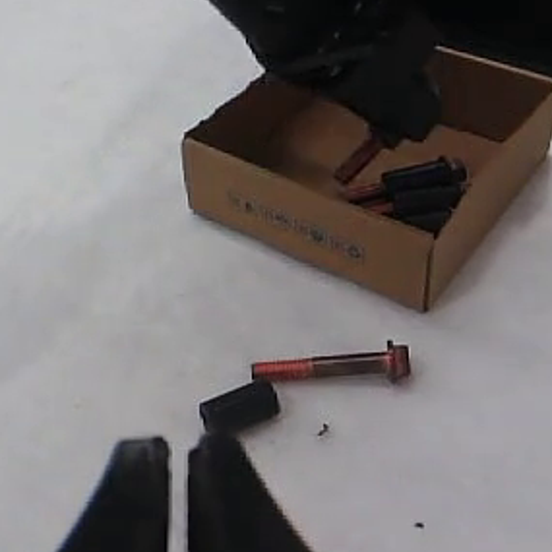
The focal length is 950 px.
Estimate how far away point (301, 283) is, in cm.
49.5
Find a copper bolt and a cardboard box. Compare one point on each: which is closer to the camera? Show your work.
Copper bolt: pixel (388, 363), depth: about 43.8 cm
Cardboard box: pixel (303, 136), depth: about 58.1 cm
Depths: 43.8 < 58.1
Answer: copper bolt
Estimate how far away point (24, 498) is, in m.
0.419
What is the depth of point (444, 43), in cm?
66.0
